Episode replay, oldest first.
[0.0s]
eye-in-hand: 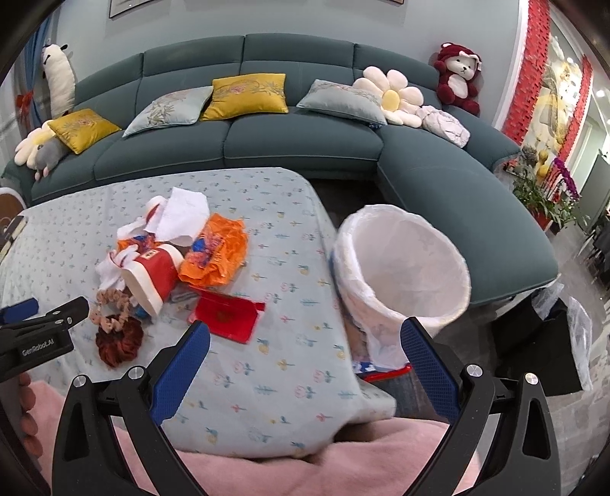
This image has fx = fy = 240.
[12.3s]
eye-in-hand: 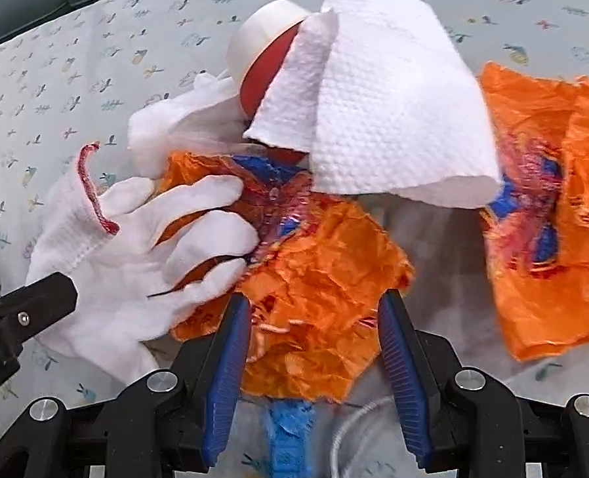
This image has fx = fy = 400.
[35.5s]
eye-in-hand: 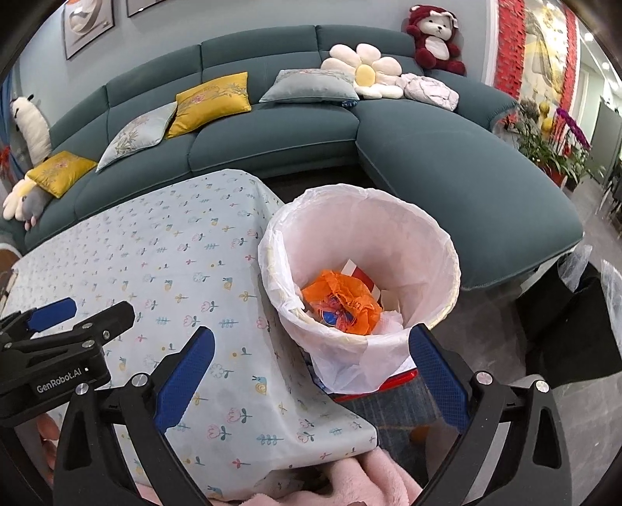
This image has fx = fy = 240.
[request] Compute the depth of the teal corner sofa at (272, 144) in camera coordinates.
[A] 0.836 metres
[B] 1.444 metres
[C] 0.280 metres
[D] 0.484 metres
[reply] A
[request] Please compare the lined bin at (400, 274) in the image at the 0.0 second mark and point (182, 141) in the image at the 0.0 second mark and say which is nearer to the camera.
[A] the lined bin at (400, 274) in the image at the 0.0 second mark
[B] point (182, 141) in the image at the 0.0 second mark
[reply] A
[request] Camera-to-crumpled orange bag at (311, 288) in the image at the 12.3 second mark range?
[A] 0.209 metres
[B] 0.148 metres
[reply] B
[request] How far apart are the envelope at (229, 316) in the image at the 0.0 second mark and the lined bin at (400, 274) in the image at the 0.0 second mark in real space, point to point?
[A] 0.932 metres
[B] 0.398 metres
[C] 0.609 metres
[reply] B
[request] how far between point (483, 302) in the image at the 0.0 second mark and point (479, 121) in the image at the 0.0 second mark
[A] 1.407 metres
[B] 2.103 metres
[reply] A
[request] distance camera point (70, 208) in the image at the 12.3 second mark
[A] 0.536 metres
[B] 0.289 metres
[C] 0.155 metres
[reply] C
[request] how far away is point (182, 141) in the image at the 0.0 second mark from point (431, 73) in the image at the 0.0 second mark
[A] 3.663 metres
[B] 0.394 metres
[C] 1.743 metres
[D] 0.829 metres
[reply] C
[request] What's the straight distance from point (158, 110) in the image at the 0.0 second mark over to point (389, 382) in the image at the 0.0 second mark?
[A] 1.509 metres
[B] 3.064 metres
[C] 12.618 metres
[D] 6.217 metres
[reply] A
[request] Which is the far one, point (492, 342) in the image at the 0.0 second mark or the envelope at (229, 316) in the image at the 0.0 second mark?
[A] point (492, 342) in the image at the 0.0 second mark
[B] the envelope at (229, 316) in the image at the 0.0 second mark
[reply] A
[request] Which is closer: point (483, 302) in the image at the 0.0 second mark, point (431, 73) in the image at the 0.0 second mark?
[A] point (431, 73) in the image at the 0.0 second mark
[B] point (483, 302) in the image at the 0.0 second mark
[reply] B
